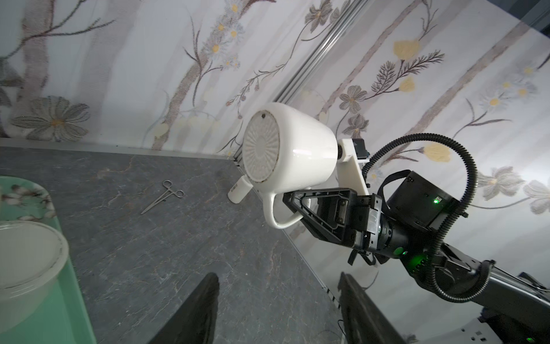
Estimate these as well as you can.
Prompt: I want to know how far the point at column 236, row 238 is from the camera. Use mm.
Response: 559 millimetres

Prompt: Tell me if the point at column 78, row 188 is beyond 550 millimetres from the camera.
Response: No

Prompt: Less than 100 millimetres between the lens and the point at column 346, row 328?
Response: Yes

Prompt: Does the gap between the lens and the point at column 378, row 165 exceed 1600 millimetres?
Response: No

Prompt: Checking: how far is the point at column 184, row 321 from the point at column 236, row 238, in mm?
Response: 517 millimetres

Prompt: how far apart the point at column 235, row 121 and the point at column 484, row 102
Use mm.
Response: 825 millimetres

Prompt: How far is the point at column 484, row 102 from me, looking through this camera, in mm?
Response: 564 millimetres

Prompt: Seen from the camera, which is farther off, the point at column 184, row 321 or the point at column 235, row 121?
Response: The point at column 235, row 121

